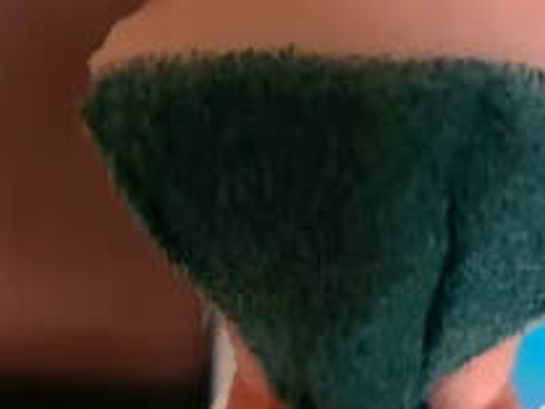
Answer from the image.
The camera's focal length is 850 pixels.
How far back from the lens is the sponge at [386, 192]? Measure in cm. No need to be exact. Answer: 8
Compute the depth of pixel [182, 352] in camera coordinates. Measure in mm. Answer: 373
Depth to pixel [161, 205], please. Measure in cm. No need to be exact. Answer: 8
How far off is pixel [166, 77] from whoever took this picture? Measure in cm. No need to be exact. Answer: 8
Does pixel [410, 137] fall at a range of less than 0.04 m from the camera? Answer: No
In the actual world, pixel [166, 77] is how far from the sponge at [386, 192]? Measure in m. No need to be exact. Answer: 0.02
